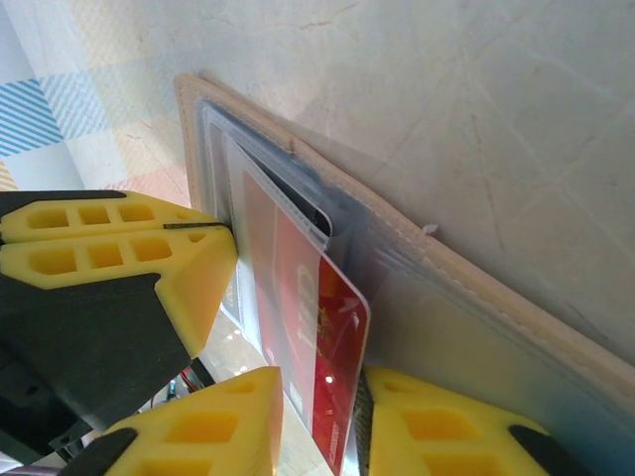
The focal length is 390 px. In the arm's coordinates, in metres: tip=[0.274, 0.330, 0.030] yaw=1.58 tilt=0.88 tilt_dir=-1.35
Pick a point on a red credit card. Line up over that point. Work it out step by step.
Red credit card: pixel (314, 314)
Going straight down, the gripper lands at: (337, 371)
Error right in the image ~ -0.010 m
Error up in the image ~ 0.011 m
Image right, in the arm's axes = (cos(yaw), sin(yaw)) = (cos(1.58), sin(1.58)) = (-0.009, 1.000)
Image up, in the arm's axes = (-sin(yaw), cos(yaw)) = (-1.000, -0.009)
Move = error right * image right + error up * image up = -0.010 * (-0.009, 1.000) + 0.011 * (-1.000, -0.009) = (-0.011, -0.010) m
Target = tip + move = (0.274, 0.330) + (-0.011, -0.010) = (0.263, 0.320) m
Distance to move = sqrt((-0.011)**2 + (-0.010)**2) = 0.015 m
Lined up before the move (within 0.02 m)? 0.015 < 0.02, so yes
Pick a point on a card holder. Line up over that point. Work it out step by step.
Card holder: pixel (448, 326)
Going straight down, the gripper lands at: (337, 371)
Error right in the image ~ 0.018 m
Error up in the image ~ 0.022 m
Image right, in the arm's axes = (cos(yaw), sin(yaw)) = (cos(1.58), sin(1.58)) = (-0.009, 1.000)
Image up, in the arm's axes = (-sin(yaw), cos(yaw)) = (-1.000, -0.009)
Move = error right * image right + error up * image up = 0.018 * (-0.009, 1.000) + 0.022 * (-1.000, -0.009) = (-0.022, 0.018) m
Target = tip + move = (0.274, 0.330) + (-0.022, 0.018) = (0.252, 0.348) m
Distance to move = sqrt((-0.022)**2 + 0.018**2) = 0.028 m
Lined up before the move (within 0.02 m)? 0.028 >= 0.02, so no
